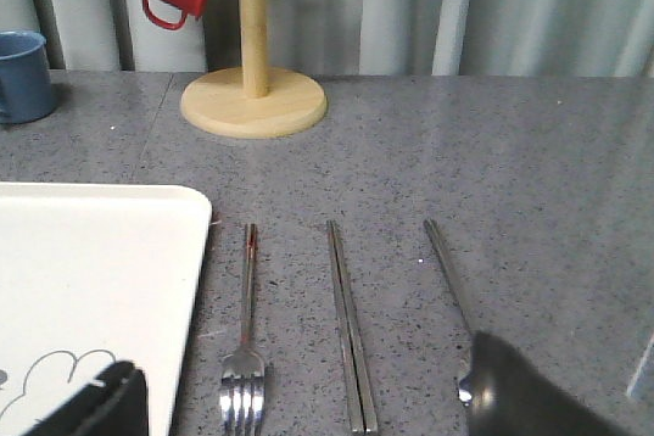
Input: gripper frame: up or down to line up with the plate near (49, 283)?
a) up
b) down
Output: b
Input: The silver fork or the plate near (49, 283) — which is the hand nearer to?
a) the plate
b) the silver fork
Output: b
